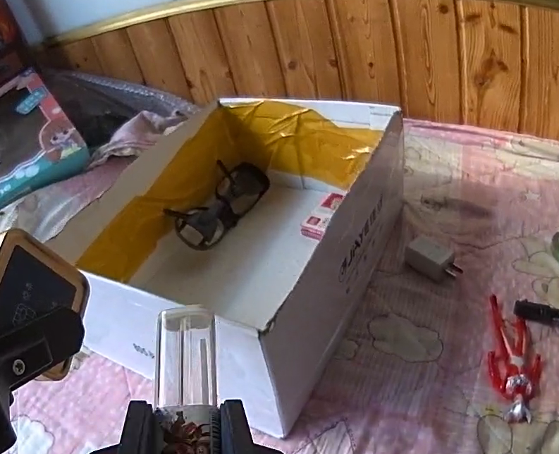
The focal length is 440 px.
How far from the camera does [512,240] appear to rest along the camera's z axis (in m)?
0.423

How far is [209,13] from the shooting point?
0.640 meters

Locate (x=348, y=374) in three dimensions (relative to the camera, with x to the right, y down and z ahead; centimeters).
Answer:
(5.8, 11.3, 32.6)

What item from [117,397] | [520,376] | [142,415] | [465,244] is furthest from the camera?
[465,244]

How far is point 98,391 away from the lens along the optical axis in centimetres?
33.8

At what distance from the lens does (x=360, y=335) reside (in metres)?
0.355

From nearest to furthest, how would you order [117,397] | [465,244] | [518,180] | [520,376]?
[520,376], [117,397], [465,244], [518,180]

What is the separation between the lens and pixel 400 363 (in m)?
0.326

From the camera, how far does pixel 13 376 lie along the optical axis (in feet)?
0.357

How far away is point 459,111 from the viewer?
59.5 cm

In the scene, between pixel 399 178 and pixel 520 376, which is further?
pixel 399 178

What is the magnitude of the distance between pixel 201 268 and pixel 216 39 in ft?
1.359

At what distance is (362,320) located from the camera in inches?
14.49

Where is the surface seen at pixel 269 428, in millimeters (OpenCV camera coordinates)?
(-3, 141, 285)

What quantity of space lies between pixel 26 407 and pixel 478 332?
414mm

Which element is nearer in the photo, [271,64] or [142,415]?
[142,415]

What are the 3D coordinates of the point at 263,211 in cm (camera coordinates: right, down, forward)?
(-1.9, -1.9, 51.8)

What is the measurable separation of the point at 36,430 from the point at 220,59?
609 millimetres

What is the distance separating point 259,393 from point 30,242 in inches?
6.86

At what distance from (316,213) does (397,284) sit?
0.413 ft

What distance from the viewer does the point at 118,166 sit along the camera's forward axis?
0.664m

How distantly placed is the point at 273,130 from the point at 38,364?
16.74 inches

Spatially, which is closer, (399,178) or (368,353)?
(368,353)
